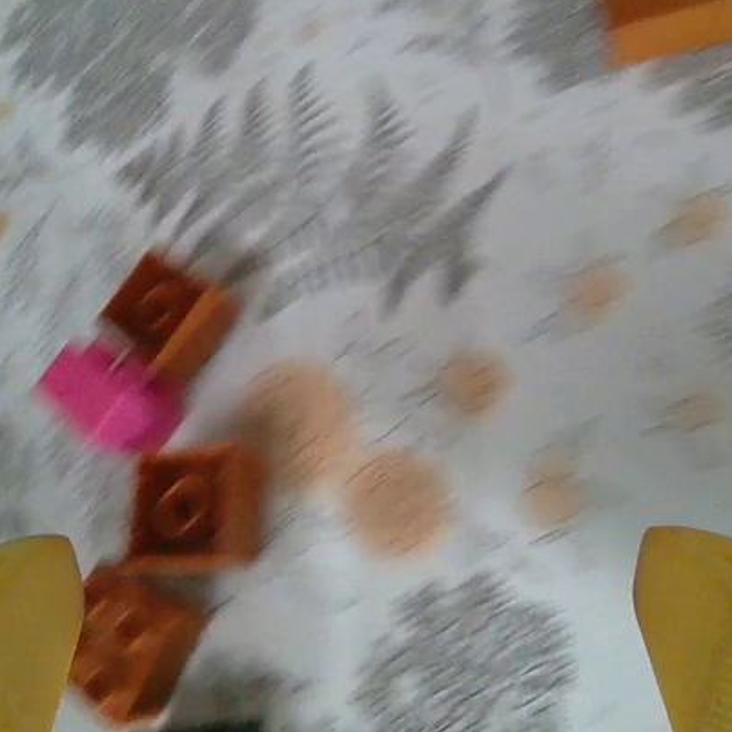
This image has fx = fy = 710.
A stop to keep the brown lego at (173,315) from being dragged toward the gripper should go on which side of the brown lego at (173,315), right or left, in the camera's view?
=> right
If pixels are streamed from the bottom row upward, does the orange lego at (197,496) arrive after the brown lego at (173,315)?
=> no
Picture a shutter sliding up over the image from the bottom. Which gets covered first: the orange lego at (197,496) or the brown lego at (173,315)?
=> the orange lego
